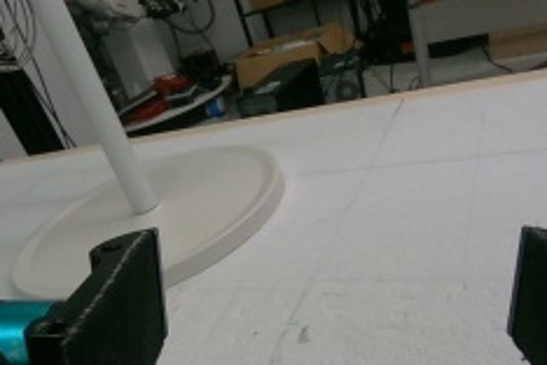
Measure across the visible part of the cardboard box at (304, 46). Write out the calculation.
Actual size ≈ 58.9 cm
Edges: (236, 71), (344, 32)
Apparent size = √((344 - 236)² + (71 - 32)²) = 115 px
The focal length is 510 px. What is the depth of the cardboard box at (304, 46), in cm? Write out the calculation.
Distance from the camera = focal length · actual size / apparent size = 510 · 58.9 / 115 = 261.2 cm
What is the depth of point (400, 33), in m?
2.642
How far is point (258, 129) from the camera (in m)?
0.501
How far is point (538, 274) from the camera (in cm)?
9.5
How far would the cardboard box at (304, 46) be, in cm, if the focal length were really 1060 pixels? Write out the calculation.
Distance from the camera = focal length · actual size / apparent size = 1060 · 58.9 / 115 = 542.9 cm
